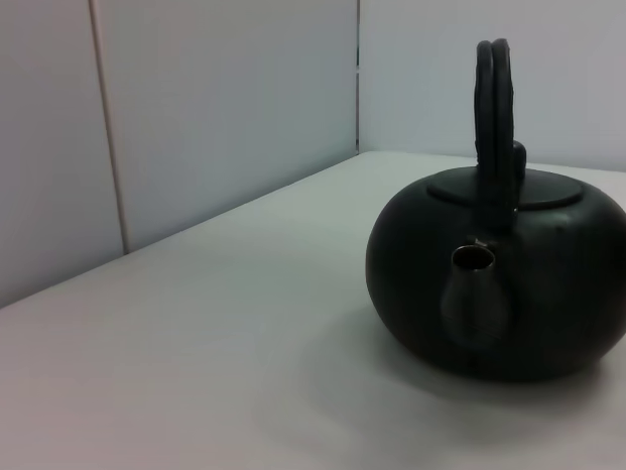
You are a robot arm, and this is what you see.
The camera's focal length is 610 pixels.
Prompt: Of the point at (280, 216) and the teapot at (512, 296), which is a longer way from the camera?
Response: I'd go with the point at (280, 216).

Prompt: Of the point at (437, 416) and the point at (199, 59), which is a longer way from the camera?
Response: I'd go with the point at (199, 59).

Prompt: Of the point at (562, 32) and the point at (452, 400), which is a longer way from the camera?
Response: I'd go with the point at (562, 32).

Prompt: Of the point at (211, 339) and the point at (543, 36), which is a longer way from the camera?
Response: I'd go with the point at (543, 36).

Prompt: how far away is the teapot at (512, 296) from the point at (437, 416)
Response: 0.066 m

